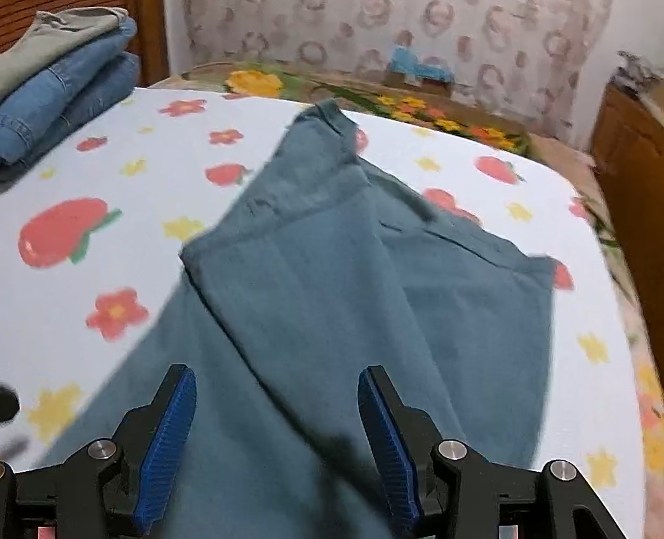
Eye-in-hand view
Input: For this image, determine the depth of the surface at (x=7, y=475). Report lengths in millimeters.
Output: around 55 millimetres
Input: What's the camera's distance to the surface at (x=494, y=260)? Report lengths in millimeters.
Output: around 267 millimetres
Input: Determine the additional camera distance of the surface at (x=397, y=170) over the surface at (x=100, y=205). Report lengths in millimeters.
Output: around 87 millimetres
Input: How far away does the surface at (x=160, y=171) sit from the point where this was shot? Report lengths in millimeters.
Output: around 300 millimetres
